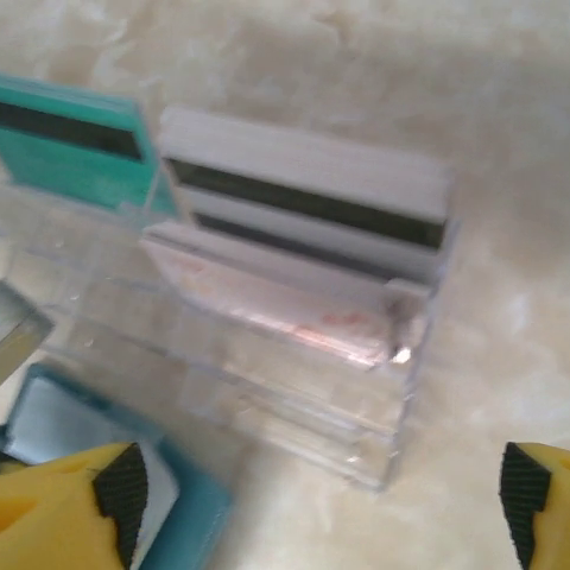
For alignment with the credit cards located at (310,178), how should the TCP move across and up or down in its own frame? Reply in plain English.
Aligning the claw with the credit cards located at (310,178) in the gripper's frame takes 0.3 cm left and 4.5 cm up.

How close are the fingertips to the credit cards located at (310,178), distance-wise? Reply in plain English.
Measured from the fingertips, the credit cards located at (310,178) is 7.1 cm away.

